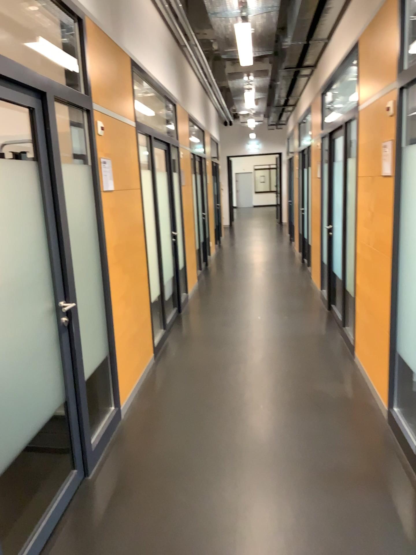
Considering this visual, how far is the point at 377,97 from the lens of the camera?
9.32 feet

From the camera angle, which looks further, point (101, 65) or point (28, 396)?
point (101, 65)

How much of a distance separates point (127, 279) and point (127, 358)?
56 cm

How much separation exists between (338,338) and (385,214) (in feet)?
6.69

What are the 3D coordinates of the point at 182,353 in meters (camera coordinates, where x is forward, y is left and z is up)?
(4.48, 0.24, -0.79)

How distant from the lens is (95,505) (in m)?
2.37

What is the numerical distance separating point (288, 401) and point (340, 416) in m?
0.39

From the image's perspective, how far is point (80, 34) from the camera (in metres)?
2.79

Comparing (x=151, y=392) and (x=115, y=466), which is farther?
(x=151, y=392)

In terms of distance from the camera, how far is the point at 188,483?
8.27 ft

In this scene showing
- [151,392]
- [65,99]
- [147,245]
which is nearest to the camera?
[65,99]

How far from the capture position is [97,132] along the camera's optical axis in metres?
3.14

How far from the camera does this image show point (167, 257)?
488 centimetres

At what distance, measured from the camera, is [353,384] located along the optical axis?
3.60 m

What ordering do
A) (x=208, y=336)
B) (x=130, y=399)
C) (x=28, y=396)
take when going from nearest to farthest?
(x=28, y=396) → (x=130, y=399) → (x=208, y=336)

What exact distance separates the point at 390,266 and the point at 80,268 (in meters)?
1.92

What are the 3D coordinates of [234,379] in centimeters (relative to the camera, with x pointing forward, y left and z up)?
(380, -22, -88)

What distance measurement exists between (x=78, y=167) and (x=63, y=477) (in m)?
1.81

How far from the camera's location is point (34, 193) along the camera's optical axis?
7.21 feet

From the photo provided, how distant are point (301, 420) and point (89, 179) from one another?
209cm

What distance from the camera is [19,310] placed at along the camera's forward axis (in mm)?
2010

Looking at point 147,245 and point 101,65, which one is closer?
point 101,65

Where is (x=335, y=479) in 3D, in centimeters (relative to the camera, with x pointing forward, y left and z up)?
(250, -69, -112)
